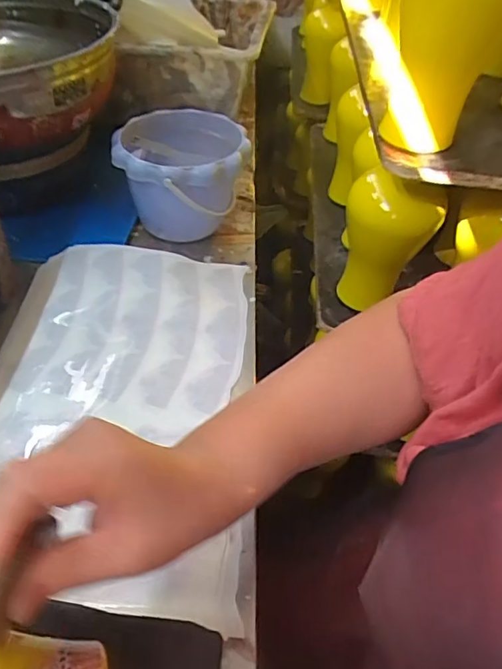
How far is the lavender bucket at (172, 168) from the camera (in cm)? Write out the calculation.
Edges: (110, 155), (250, 155)
Real size: about 18.1 cm
Apparent size = 250 - 110 = 140 px
Focal length: about 520 px
Depth = focal length * real size / apparent size = 520 * 18.1 / 140 = 67.2 cm
